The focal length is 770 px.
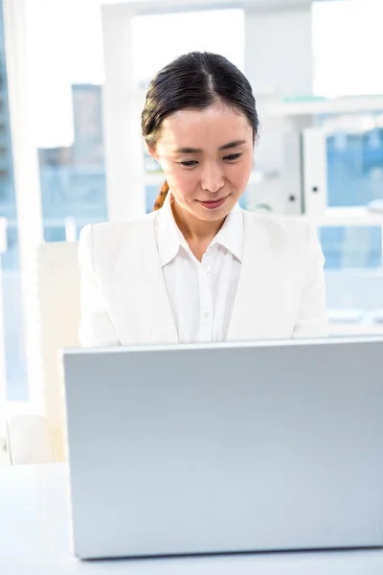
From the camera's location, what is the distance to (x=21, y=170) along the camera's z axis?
10.9ft

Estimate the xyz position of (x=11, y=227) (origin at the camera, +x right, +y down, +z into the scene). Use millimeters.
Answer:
(-945, -313, 4035)

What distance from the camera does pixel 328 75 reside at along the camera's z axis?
2869 mm

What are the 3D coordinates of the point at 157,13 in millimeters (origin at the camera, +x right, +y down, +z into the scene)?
(-133, -1068, 3010)

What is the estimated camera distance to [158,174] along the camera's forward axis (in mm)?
3010

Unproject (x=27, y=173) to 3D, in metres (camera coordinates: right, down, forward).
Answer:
(-0.71, -0.49, 3.32)

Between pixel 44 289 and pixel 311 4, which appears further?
pixel 311 4

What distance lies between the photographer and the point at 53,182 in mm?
4328

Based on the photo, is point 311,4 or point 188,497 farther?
point 311,4

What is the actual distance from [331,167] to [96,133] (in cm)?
154

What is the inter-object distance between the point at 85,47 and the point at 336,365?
2825 millimetres

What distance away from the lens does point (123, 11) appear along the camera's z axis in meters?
2.94

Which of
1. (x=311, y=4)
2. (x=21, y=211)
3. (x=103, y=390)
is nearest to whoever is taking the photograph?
(x=103, y=390)

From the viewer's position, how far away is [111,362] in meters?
0.81

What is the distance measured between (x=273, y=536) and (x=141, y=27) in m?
2.62

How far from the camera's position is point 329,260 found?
373cm

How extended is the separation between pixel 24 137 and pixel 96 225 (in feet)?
6.36

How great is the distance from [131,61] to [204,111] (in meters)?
1.83

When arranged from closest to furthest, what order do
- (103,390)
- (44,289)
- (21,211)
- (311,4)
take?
(103,390) → (44,289) → (311,4) → (21,211)

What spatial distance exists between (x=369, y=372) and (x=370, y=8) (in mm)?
2315

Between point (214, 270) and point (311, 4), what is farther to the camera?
point (311, 4)

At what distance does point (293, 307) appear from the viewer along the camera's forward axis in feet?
4.74

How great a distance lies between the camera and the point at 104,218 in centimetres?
401
